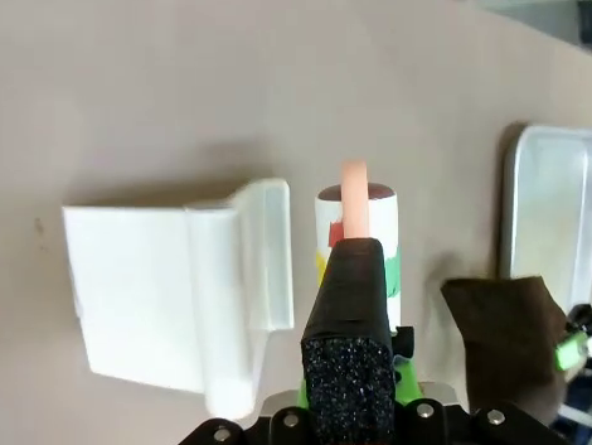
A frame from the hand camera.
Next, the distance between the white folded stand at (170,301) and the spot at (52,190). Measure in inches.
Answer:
~3.7 inches
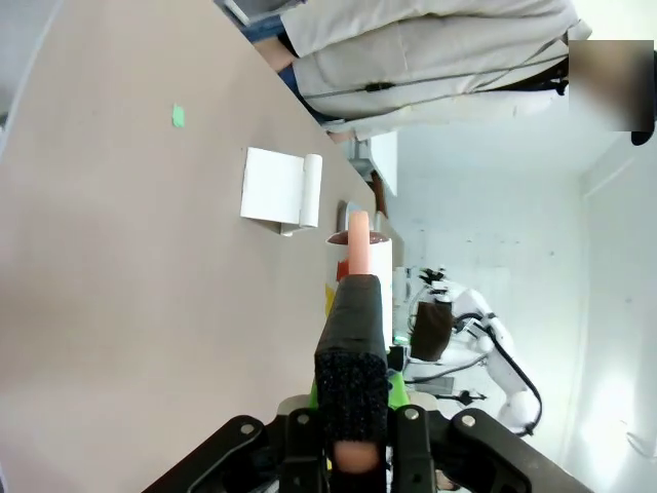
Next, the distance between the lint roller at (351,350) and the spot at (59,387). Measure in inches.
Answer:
~10.8 inches
